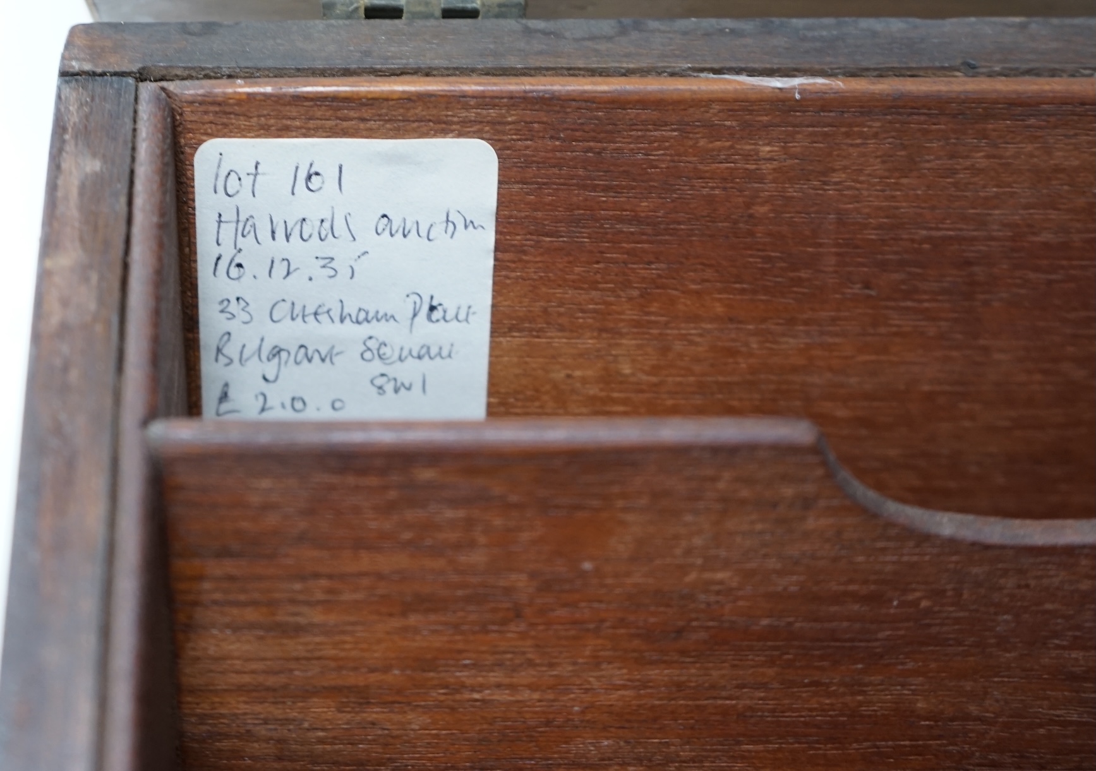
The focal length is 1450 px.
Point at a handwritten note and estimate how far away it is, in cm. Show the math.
Position in the image: (345, 277)
Opposite edges: (198, 284), (492, 268)
Apparent span = sqrt((492 - 198)^2 + (284 - 268)^2) = 294 px
Real span: about 3.8 cm
Distance from the camera = focal length * real span / apparent span = 1450 * 3.8 / 294 = 18.7 cm
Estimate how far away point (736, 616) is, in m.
0.157
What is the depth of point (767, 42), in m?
0.185
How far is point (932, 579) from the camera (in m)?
0.157
